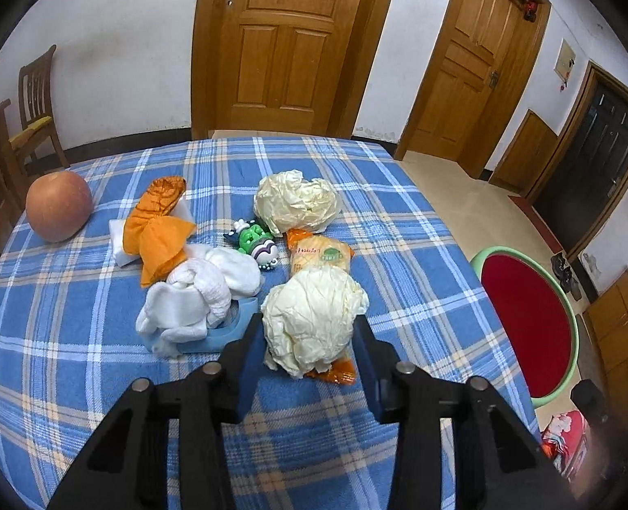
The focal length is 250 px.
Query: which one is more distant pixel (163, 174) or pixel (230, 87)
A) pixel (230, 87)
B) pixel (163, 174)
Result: A) pixel (230, 87)
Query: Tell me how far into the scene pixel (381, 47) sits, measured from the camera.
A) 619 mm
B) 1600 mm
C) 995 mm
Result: C) 995 mm
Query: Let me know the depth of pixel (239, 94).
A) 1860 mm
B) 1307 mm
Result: B) 1307 mm
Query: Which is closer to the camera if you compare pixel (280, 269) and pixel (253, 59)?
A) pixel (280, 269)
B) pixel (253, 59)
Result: A) pixel (280, 269)
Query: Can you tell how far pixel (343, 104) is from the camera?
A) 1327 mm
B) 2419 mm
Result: A) 1327 mm
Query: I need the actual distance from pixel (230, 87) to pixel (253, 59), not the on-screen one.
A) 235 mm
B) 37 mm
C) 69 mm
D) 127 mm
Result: A) 235 mm
